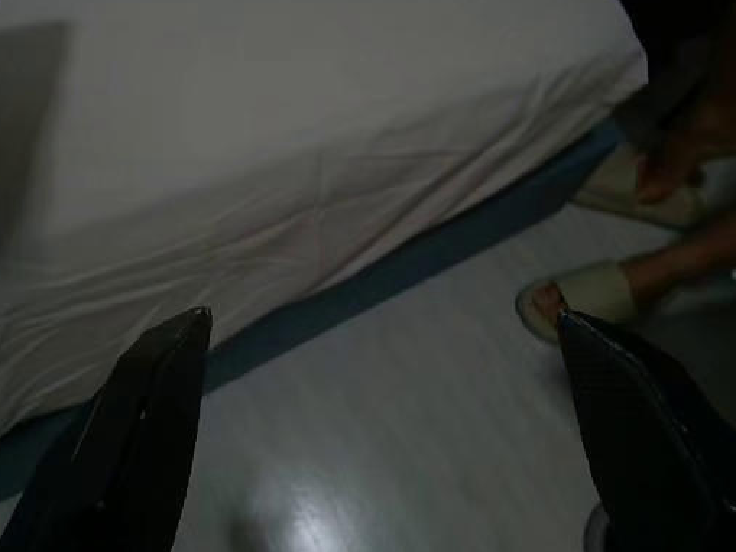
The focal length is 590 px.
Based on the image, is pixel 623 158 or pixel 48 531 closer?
pixel 48 531

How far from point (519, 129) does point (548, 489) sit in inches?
18.36

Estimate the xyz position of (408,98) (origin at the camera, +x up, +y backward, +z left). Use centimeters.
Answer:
(15.1, -49.9, -3.4)

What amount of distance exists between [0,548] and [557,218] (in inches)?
38.37

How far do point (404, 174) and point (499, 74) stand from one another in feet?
0.426

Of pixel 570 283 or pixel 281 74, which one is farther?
pixel 570 283

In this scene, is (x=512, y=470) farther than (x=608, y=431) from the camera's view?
Yes

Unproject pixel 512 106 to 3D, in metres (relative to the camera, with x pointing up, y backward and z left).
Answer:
(0.161, -0.559, -0.136)

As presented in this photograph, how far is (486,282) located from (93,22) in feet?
2.090

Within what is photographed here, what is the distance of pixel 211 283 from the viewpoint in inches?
18.85

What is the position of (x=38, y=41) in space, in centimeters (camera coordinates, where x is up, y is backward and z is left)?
(18.6, -44.4, 26.0)

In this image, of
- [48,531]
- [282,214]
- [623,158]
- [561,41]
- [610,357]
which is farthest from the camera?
[623,158]

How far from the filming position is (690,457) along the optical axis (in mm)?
74

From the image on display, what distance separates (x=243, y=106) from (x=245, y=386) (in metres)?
0.441

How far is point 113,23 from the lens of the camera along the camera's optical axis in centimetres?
47.1

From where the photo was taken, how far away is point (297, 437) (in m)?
0.766

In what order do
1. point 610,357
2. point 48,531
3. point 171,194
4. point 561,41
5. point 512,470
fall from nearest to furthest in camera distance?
point 48,531 < point 610,357 < point 171,194 < point 561,41 < point 512,470

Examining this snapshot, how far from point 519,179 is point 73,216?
0.534 metres

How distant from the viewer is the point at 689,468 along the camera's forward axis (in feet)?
0.242

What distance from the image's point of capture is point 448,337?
86.4 centimetres

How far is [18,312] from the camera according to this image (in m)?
0.380

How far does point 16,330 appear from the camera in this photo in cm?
39.0

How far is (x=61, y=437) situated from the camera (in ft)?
0.246
